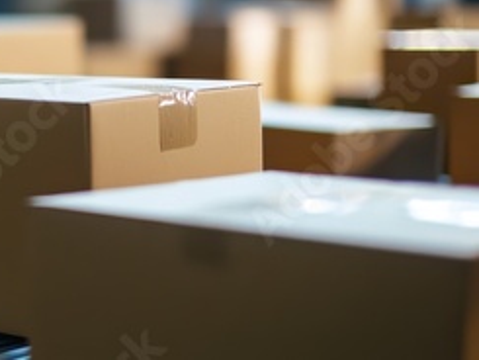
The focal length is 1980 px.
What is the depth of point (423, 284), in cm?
150.0
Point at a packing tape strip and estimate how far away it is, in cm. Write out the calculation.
Location: (178, 118)
Opposite edges: (176, 147), (180, 89)
Size in pixels = √((180 - 176)² + (147 - 89)²) = 58 px
Real size ≈ 5.7 cm
Distance from the camera = focal length × real size / size in pixels = 1980 × 5.7 / 58 = 194.6 cm
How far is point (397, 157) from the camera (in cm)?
246.1
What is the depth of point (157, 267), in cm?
164.2
